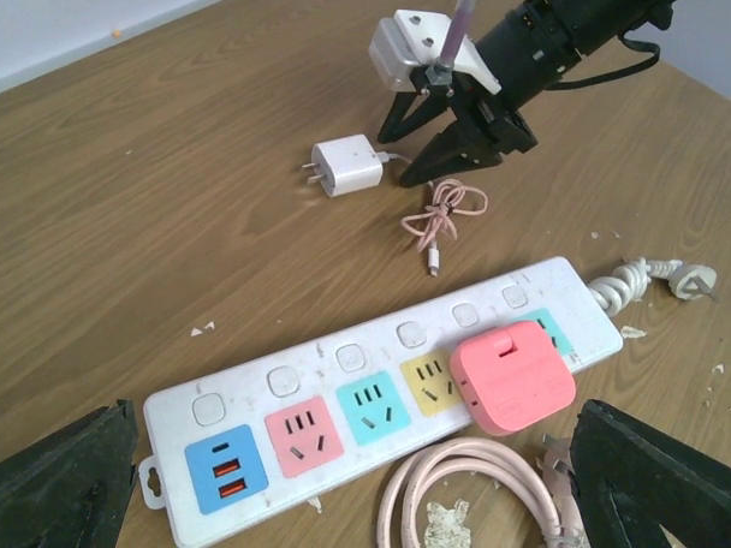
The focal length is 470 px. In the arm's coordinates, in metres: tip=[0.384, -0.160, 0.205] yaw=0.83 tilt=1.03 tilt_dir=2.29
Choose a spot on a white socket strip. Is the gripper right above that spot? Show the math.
White socket strip: pixel (231, 469)
Spot straight below the gripper: (287, 517)
Offset right in the picture ≈ -0.031 m
Offset up in the picture ≈ 0.019 m
Picture right, in the arm's axes = (cos(yaw), sin(yaw)) = (cos(0.83), sin(0.83)) = (0.675, 0.738)
Picture up, in the arm's axes = (-sin(yaw), cos(yaw)) = (-0.738, 0.675)
Move = offset right * picture right + offset up * picture up = -0.031 * (0.675, 0.738) + 0.019 * (-0.738, 0.675) = (-0.035, -0.010) m
Target = tip + move = (0.384, -0.160) + (-0.035, -0.010) = (0.349, -0.170) m
Distance to move = sqrt((-0.035)^2 + (-0.010)^2) = 0.036 m
Lined up (within 0.02 m)? 0.036 >= 0.02, so no
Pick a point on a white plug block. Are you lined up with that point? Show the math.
White plug block: pixel (345, 164)
Spot straight below the gripper: (287, 517)
Offset right in the picture ≈ 0.027 m
Offset up in the picture ≈ 0.237 m
Picture right, in the arm's axes = (cos(yaw), sin(yaw)) = (cos(0.83), sin(0.83)) = (0.675, 0.738)
Picture up, in the arm's axes = (-sin(yaw), cos(yaw)) = (-0.738, 0.675)
Move = offset right * picture right + offset up * picture up = 0.027 * (0.675, 0.738) + 0.237 * (-0.738, 0.675) = (-0.157, 0.180) m
Target = tip + move = (0.384, -0.160) + (-0.157, 0.180) = (0.227, 0.020) m
Distance to move = sqrt((-0.157)^2 + 0.180^2) = 0.239 m
Lined up (within 0.02 m)? 0.239 >= 0.02, so no
